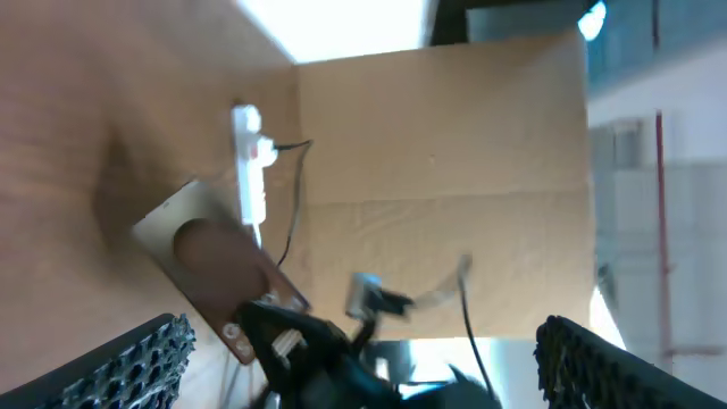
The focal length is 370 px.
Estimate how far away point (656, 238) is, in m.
2.951
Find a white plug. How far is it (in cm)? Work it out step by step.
Position in the image: (256, 155)
Endpoints: (251, 105), (262, 221)
Apparent span = √((262 − 251)² + (221 − 105)²) = 117 px
Real span ≈ 20.7 cm
Depth = focal length × real span / apparent span = 370 × 20.7 / 117 = 65.5 cm
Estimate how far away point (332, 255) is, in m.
1.081
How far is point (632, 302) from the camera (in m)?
3.049
